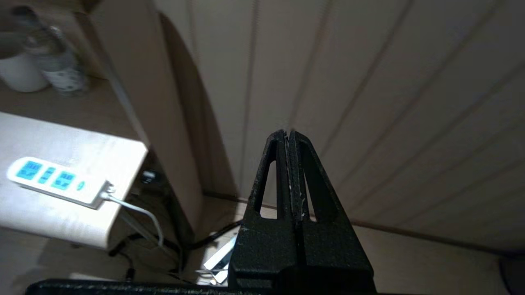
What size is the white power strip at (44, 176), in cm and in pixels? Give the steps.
Actual size ≈ 17.9 cm
Endpoints: (10, 166), (101, 194)
Apparent size = √((101 − 10)² + (194 − 166)²) = 95 px
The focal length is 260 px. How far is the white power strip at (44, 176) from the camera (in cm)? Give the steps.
Distance = focal length × actual size / apparent size = 260 × 17.9 / 95 = 49.0 cm
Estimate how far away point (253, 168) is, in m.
0.97
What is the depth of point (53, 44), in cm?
50.0
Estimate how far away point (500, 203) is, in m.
0.76
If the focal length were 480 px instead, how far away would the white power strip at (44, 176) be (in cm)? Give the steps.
Distance = focal length × actual size / apparent size = 480 × 17.9 / 95 = 90.4 cm
